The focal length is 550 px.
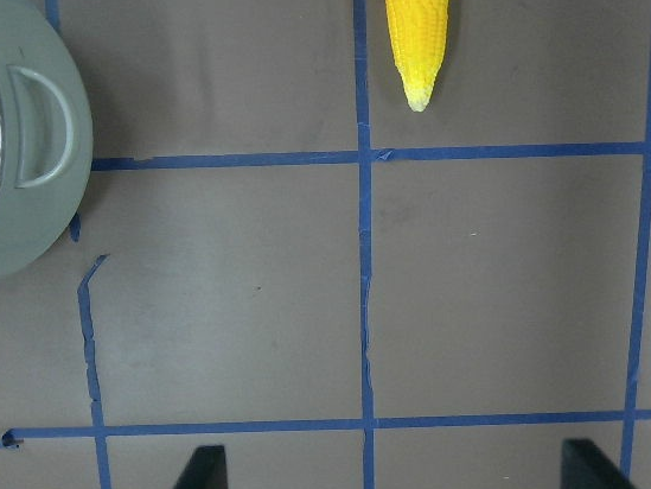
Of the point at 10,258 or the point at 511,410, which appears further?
the point at 511,410

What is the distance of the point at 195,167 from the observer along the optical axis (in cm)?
45.9

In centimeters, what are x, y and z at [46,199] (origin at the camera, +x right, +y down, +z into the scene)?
(-18.7, -3.0, 37.9)

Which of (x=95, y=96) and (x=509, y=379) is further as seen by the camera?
(x=509, y=379)

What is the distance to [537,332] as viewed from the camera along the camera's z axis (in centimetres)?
47.4

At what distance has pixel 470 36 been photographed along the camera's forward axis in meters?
0.43

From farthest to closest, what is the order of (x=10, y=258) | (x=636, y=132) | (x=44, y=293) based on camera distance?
(x=44, y=293), (x=636, y=132), (x=10, y=258)

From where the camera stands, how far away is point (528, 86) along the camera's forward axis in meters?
0.44

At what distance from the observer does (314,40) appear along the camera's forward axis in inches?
17.30

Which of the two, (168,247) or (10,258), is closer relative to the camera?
(10,258)

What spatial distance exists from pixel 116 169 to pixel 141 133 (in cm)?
3.6

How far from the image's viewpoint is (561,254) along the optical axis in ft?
1.51

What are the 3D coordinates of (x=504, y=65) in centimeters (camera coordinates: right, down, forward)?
(14.3, -14.3, 43.7)

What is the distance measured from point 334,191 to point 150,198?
0.15 m

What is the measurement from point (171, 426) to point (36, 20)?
0.34 metres

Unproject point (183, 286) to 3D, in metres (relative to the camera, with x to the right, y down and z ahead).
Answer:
(-0.122, 0.036, 0.477)

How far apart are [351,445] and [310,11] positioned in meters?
0.37

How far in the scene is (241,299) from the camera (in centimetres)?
47.7

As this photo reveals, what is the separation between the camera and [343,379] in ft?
1.60

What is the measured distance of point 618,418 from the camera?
0.49 m

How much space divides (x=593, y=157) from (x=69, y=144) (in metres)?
0.39

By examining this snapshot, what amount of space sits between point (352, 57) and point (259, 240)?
167mm

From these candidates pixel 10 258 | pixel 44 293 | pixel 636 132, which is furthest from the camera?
pixel 44 293
